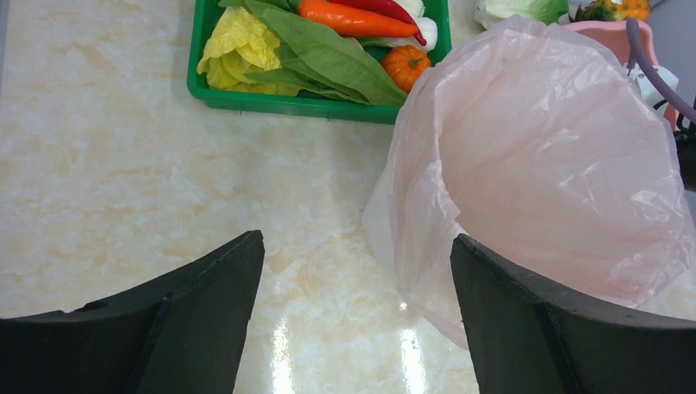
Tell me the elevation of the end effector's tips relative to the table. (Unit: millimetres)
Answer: 339
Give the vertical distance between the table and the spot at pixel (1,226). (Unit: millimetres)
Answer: 0
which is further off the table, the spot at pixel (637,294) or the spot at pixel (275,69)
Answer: spot at pixel (637,294)
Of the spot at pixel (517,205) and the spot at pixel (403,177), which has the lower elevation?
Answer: spot at pixel (517,205)
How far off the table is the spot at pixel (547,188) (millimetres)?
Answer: 220
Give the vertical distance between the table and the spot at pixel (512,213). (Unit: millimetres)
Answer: 180
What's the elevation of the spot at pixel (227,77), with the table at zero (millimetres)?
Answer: 34
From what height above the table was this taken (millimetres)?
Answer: 485
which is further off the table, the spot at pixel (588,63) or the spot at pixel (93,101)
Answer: spot at pixel (588,63)
